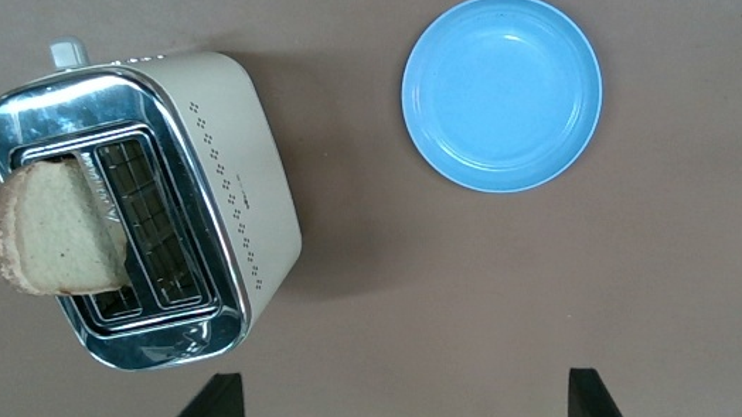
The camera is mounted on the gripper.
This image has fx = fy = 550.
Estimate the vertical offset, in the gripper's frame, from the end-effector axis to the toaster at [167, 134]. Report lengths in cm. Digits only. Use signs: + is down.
-7

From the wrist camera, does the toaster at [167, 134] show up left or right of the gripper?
left

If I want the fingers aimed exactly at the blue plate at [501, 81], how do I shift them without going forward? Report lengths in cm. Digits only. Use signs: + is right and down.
(+7, -12)

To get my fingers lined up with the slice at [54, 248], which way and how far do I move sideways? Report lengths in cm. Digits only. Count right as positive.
-27

